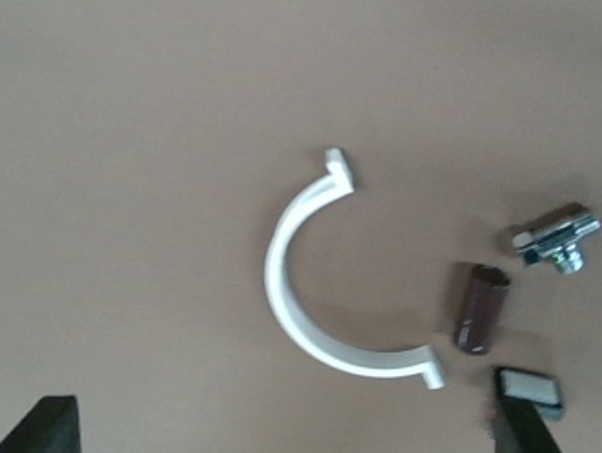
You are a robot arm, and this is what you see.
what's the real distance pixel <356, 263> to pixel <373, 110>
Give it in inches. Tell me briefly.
Roughly 4.6 inches.

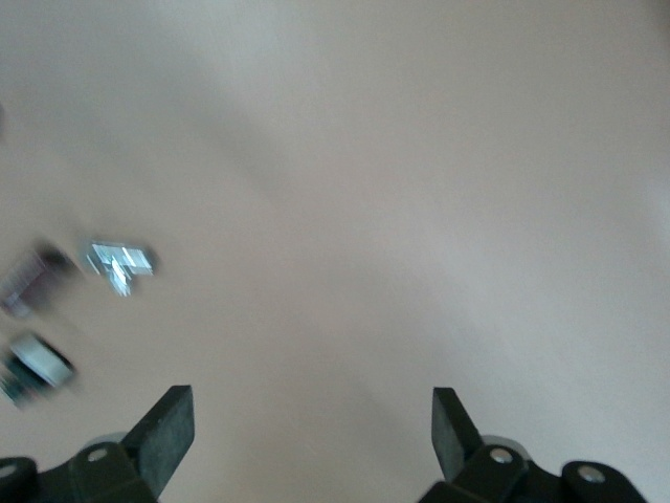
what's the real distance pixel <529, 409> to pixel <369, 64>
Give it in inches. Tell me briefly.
Roughly 14.5 inches.

